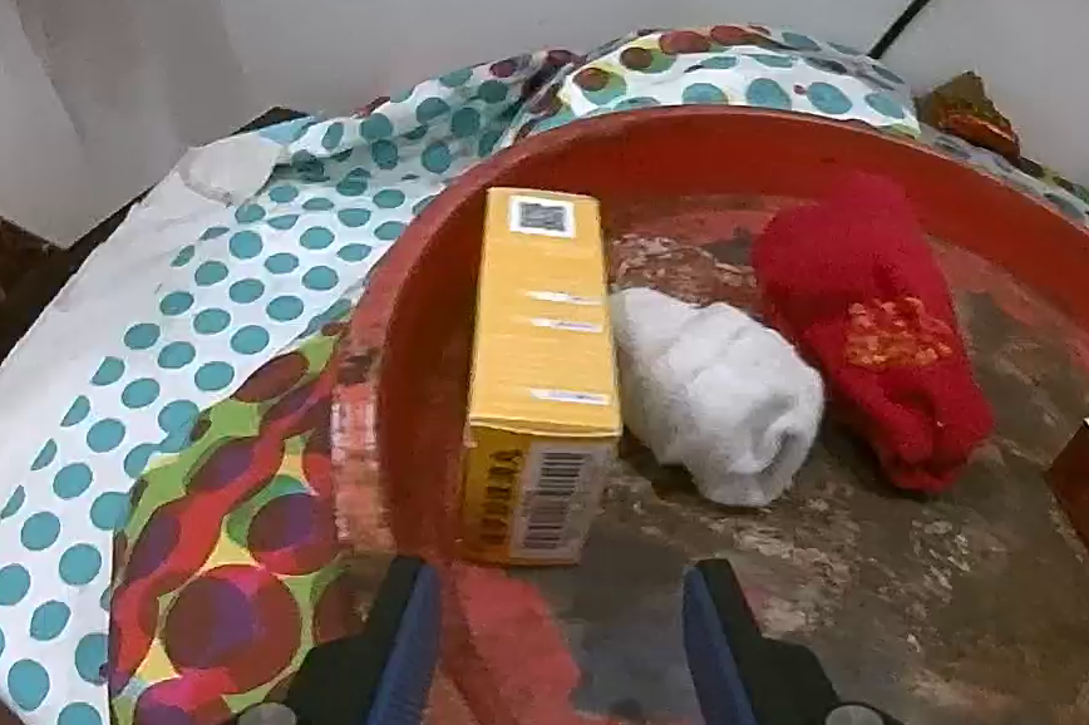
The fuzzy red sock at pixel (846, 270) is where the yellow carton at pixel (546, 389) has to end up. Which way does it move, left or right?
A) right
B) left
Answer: A
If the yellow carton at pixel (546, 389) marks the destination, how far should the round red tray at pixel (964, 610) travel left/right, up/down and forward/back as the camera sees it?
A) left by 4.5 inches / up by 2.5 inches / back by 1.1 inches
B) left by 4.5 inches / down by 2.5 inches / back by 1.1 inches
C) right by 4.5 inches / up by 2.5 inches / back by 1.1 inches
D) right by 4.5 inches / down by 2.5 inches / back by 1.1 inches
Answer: A
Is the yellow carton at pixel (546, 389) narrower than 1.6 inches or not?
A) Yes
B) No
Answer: A
